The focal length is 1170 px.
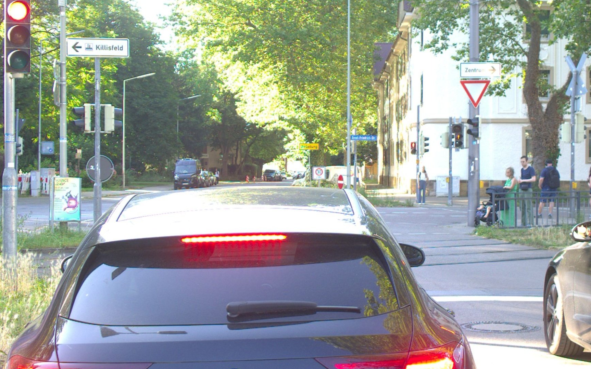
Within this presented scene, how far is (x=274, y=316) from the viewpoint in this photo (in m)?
3.85

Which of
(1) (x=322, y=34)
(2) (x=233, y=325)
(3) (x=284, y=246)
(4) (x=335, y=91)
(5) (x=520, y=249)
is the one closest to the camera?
(2) (x=233, y=325)

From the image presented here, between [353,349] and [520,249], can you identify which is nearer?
[353,349]

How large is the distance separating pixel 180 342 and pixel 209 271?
0.33m

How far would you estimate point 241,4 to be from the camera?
203 ft

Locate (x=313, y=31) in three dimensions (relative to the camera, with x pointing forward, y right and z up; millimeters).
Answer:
(60415, 947, 7806)

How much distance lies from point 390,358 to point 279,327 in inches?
14.4

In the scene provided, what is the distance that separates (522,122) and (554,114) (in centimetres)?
1162

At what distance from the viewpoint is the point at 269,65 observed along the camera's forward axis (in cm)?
6906

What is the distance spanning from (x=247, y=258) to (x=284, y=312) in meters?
0.34

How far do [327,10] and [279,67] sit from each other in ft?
20.0

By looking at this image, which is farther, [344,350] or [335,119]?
[335,119]

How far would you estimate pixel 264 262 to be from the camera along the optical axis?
13.4 ft

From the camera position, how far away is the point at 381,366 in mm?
3637

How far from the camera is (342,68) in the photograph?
64.0 meters

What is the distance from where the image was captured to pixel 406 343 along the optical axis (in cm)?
386

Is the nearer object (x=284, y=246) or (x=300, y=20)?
(x=284, y=246)

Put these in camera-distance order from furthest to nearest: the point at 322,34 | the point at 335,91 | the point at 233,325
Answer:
the point at 335,91
the point at 322,34
the point at 233,325

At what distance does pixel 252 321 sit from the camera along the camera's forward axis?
374 centimetres

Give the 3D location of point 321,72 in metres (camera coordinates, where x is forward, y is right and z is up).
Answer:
(63.53, 1.37, 6.04)

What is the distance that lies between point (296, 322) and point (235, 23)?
6396 cm

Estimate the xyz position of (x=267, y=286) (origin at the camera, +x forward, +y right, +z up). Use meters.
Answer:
(3.91, -0.09, -0.34)

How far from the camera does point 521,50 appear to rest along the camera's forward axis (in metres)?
47.1
